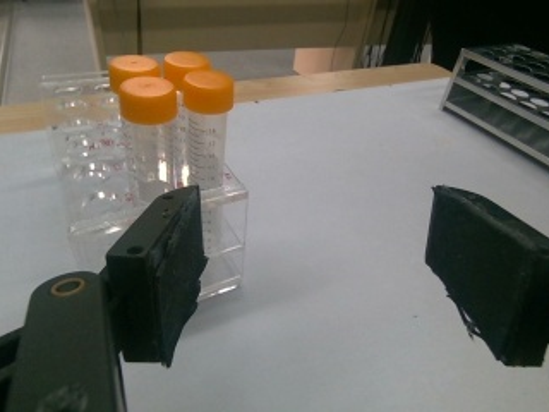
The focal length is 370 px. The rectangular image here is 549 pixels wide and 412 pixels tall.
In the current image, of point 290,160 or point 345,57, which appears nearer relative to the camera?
point 290,160

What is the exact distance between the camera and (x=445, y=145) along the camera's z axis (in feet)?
1.267

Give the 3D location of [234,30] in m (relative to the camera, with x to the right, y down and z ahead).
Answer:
(-0.160, -0.702, 1.484)

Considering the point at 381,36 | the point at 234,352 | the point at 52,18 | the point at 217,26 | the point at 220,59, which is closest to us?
the point at 234,352

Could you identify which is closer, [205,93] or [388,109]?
[205,93]

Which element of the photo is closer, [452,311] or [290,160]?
[452,311]

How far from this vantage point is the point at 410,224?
11.22 inches

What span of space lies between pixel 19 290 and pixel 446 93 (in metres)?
0.455

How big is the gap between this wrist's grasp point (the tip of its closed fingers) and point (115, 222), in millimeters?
89

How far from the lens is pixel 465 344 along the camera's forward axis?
0.688 feet

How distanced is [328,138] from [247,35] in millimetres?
1321

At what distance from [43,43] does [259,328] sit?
270.4 cm

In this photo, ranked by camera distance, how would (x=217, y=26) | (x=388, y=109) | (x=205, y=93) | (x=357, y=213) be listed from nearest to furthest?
(x=205, y=93) → (x=357, y=213) → (x=388, y=109) → (x=217, y=26)

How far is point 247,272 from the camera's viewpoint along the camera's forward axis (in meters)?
0.233

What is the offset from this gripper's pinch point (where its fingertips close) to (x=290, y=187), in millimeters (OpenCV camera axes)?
(3, -17, 191)

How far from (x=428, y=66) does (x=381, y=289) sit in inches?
20.83

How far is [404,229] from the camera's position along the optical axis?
279 millimetres

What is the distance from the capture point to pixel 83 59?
2.145 meters

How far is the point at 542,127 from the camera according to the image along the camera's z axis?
0.376m

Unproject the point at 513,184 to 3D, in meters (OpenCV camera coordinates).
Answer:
(0.223, -0.020, 0.343)

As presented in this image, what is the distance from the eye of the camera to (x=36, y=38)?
2318 mm

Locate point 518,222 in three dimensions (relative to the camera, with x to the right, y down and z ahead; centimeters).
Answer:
(5.2, 0.3, 7.8)

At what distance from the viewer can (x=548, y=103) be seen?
372 millimetres

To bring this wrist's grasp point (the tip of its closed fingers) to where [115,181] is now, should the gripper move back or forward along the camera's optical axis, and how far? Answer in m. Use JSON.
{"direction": "forward", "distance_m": 0.066}

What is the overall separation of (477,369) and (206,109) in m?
0.193

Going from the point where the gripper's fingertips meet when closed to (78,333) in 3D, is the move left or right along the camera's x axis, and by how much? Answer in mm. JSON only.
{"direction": "left", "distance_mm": 41}

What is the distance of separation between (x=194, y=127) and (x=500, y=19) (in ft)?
4.371
